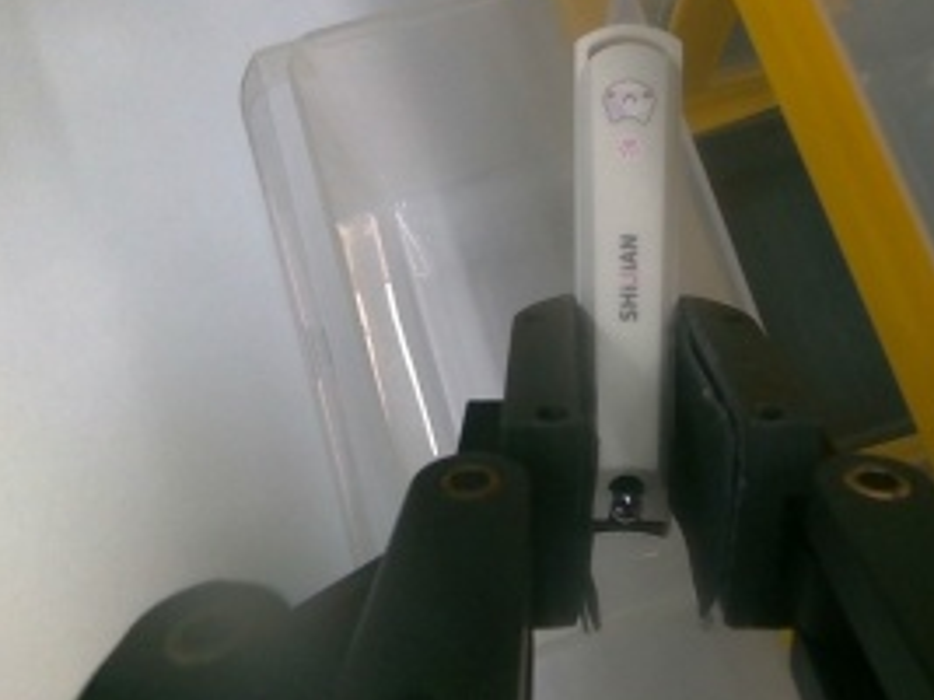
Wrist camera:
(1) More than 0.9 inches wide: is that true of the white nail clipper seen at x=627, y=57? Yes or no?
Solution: No
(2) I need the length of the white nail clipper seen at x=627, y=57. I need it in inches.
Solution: Physically, the white nail clipper seen at x=627, y=57 is about 2.3 inches in length.
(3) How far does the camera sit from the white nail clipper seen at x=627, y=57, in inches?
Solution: The photo places the white nail clipper seen at x=627, y=57 at a depth of 3.5 inches.
